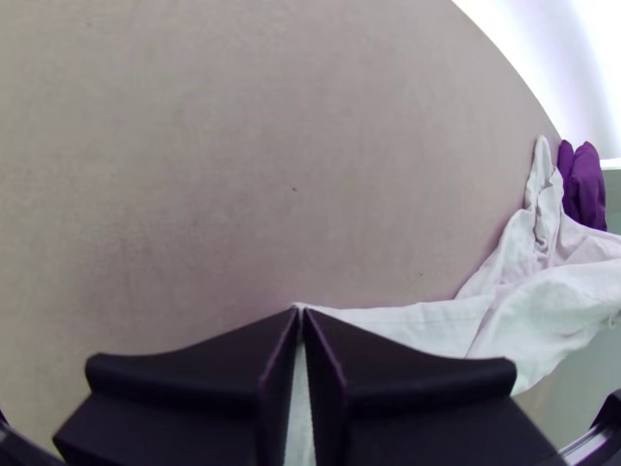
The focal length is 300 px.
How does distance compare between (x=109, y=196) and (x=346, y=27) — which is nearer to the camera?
(x=109, y=196)

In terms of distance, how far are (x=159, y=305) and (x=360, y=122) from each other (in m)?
0.13

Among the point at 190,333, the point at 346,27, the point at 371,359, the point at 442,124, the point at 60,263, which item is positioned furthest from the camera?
the point at 442,124

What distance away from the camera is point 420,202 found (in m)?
0.17

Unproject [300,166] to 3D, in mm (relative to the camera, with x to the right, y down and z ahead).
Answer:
(-4, -30, 132)

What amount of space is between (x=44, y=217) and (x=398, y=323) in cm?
17.8

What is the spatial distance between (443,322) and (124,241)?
0.595 feet

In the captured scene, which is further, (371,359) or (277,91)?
(277,91)

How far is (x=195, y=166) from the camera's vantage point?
0.11 m

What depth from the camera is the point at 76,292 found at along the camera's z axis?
0.278ft

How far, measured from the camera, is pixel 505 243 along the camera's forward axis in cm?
22.6

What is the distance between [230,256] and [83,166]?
0.07 metres

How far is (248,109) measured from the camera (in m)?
0.12

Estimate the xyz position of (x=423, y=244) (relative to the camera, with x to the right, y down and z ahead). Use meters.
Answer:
(0.069, 0.007, 0.174)

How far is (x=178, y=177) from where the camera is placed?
0.346ft

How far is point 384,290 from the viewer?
0.16m

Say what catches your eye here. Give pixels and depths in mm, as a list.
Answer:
- t-shirt (432,324): 168 mm

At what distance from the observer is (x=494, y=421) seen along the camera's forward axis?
35 millimetres
